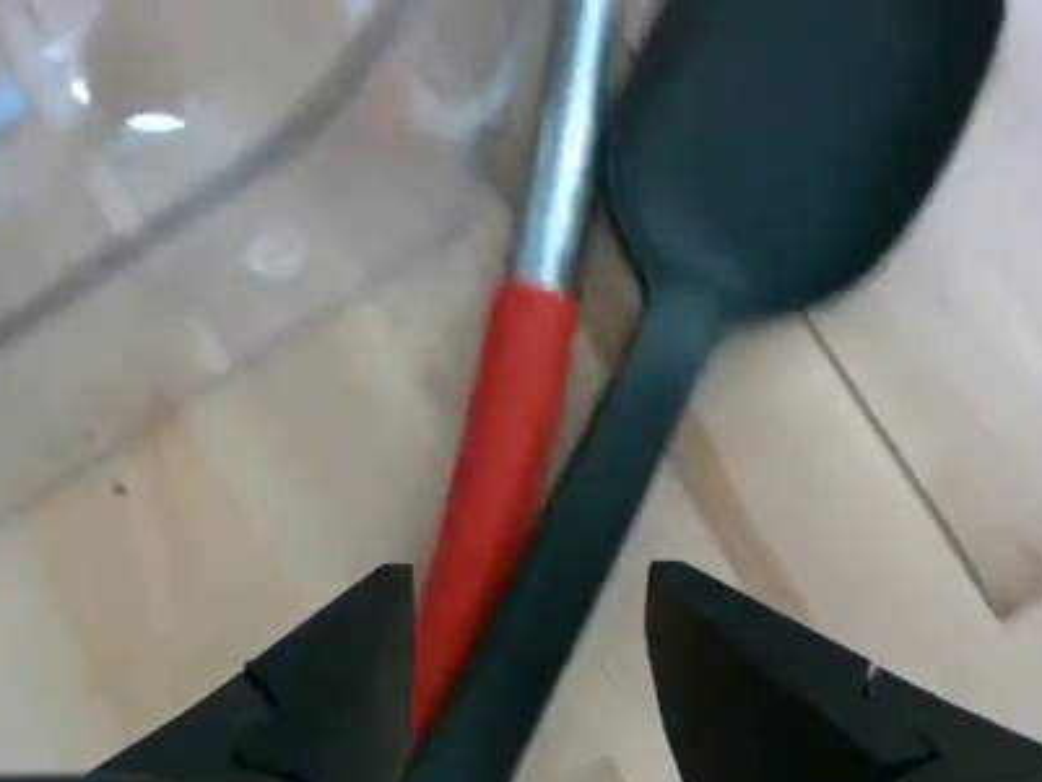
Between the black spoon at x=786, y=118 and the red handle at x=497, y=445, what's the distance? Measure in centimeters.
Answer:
It's about 9.6 cm.
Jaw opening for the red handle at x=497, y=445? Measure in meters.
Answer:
That'd be about 0.018 m.
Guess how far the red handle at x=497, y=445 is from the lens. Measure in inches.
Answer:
It's about 6.9 in away.
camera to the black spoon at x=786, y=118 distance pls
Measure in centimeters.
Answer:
Roughly 18.3 cm.
